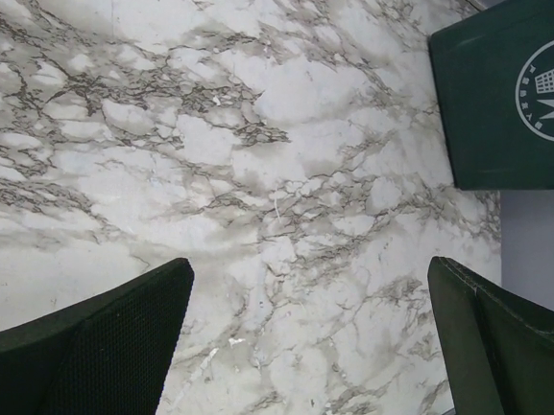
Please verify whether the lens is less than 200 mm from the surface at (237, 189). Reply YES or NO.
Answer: NO
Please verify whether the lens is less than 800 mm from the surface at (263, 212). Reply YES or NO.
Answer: YES
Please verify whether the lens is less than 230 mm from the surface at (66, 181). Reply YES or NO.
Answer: NO
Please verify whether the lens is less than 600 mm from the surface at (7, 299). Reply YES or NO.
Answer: YES
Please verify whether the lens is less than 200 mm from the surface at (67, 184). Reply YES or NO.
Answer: NO
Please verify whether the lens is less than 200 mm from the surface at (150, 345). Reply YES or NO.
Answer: YES
